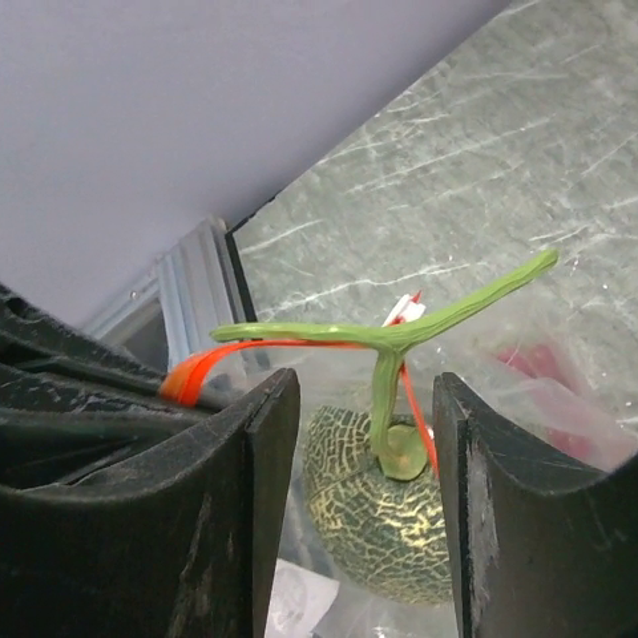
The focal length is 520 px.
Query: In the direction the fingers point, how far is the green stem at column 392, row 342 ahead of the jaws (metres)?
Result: ~0.015 m.
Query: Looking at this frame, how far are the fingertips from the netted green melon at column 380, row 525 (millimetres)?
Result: ~86 mm.
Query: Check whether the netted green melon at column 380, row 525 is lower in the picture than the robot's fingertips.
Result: Yes.
